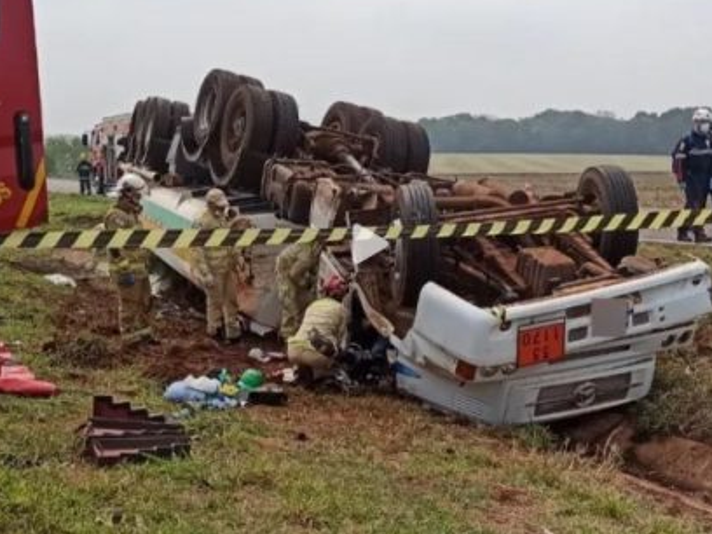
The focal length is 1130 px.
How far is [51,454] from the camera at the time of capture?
4307 millimetres

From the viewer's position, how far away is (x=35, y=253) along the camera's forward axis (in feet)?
45.7

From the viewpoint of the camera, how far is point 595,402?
5925 mm

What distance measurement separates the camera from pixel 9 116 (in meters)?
3.08

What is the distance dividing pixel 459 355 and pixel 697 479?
1.35 m

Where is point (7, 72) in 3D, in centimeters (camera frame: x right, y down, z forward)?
(-95, -53, 306)

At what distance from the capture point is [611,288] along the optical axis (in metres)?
5.59

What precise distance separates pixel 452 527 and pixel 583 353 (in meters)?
2.10

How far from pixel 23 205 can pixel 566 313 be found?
3070mm

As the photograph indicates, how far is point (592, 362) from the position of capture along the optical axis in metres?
5.77

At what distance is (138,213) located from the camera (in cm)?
947

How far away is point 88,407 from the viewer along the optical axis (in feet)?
17.6

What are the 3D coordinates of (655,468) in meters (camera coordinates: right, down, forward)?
(1.55, 1.04, 5.84)

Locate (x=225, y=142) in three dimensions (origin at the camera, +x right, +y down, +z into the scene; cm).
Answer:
(-109, -105, 946)

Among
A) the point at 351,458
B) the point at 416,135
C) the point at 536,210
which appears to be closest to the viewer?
the point at 351,458

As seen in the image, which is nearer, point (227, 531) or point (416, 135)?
point (227, 531)

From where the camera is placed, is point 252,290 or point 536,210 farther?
point 252,290

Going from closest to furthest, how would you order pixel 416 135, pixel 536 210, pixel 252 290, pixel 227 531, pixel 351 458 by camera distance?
pixel 227 531 < pixel 351 458 < pixel 536 210 < pixel 252 290 < pixel 416 135

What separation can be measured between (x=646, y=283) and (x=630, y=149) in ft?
221

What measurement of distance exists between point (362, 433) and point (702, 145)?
8594 mm

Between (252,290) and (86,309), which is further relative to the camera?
(86,309)

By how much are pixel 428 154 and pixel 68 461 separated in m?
6.36

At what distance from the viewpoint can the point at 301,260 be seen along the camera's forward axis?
24.7ft
